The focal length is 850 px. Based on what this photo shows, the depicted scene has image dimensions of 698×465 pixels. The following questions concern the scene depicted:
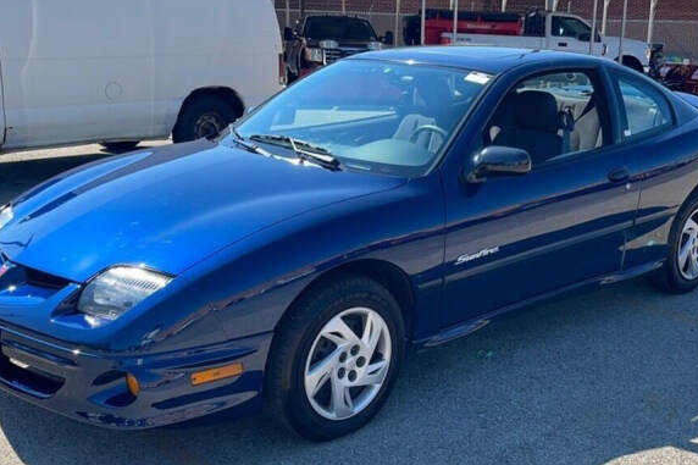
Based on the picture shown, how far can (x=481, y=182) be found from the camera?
395cm

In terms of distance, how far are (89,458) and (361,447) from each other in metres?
1.09

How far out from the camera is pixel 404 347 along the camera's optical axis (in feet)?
12.4

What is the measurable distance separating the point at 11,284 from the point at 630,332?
3.30 meters

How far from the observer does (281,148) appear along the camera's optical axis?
14.0ft

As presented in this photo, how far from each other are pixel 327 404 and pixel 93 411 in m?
0.95

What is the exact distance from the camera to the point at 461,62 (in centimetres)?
454

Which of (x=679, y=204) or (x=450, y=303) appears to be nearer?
(x=450, y=303)

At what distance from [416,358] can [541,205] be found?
1022mm

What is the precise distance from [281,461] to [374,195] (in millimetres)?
1175

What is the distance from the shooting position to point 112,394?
10.1 ft

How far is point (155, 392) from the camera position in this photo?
305 cm

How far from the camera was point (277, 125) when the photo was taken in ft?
15.1

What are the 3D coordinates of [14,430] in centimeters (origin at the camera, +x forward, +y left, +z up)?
(362, 140, -83)

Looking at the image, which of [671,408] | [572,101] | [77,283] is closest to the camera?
[77,283]

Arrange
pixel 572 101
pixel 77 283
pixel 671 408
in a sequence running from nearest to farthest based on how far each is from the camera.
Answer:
pixel 77 283 < pixel 671 408 < pixel 572 101

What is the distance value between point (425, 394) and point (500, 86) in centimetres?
159

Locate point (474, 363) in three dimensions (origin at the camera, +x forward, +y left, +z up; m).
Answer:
(4.36, -0.65, -0.68)

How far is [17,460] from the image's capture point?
3.39m

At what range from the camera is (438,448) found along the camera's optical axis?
3503mm

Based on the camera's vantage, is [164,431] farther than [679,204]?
No

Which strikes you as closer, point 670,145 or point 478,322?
point 478,322

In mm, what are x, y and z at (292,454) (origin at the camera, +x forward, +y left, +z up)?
(3450, 230, -904)
